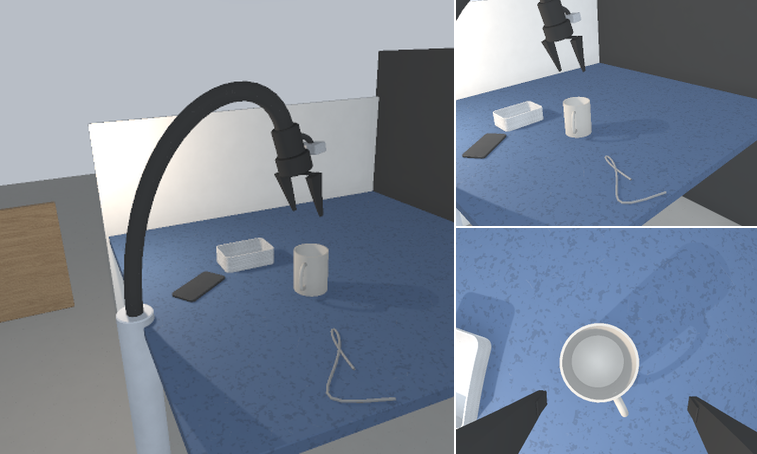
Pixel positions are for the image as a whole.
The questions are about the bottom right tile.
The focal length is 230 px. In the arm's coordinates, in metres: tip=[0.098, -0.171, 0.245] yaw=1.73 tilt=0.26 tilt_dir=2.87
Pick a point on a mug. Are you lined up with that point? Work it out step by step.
Mug: at (600, 364)
Where the gripper would land: (603, 376)
Offset right in the image ~ -0.005 m
Offset up in the image ~ 0.017 m
Image right, in the arm's axes = (cos(yaw), sin(yaw)) = (cos(1.73), sin(1.73)) = (-0.159, 0.987)
Image up, in the arm's axes = (-sin(yaw), cos(yaw)) = (-0.987, -0.159)
Move = offset right * image right + offset up * image up = -0.005 * (-0.159, 0.987) + 0.017 * (-0.987, -0.159) = (-0.016, -0.008) m
Goal = tip + move = (0.098, -0.171) + (-0.016, -0.008) = (0.082, -0.179) m
Distance to move = sqrt((-0.016)**2 + (-0.008)**2) = 0.018 m
Lined up (within 0.02 m)? 0.018 < 0.02, so yes
